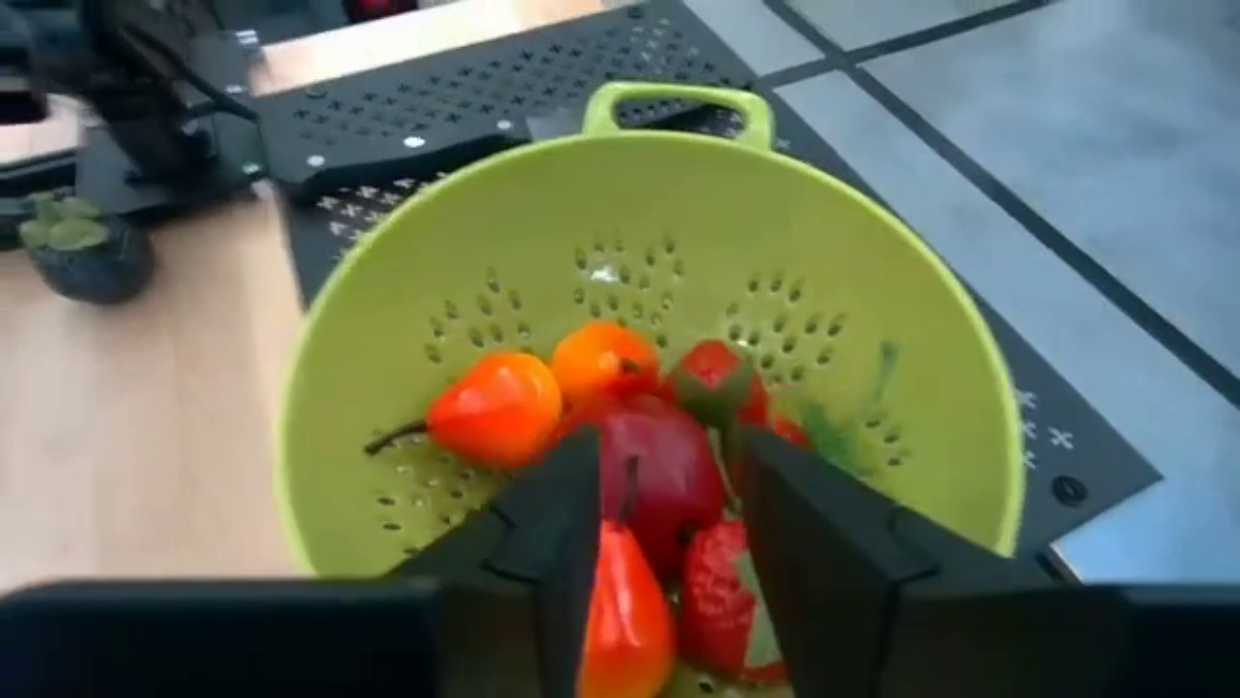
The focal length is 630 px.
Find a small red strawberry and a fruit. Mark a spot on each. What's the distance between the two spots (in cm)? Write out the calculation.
Small red strawberry: at (725, 631), depth ≈ 11.9 cm
Fruit: at (493, 417), depth ≈ 16.0 cm
Difference across the image ≈ 6.3 cm
Depth difference = 16.0 - 11.9 = 4.1 cm
Total distance = √(difference across the image² + depth difference²) = √(6.3² + 4.1²) = 7.5 cm
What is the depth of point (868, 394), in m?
0.165
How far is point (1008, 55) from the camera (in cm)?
205.8
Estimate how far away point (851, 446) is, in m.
0.165
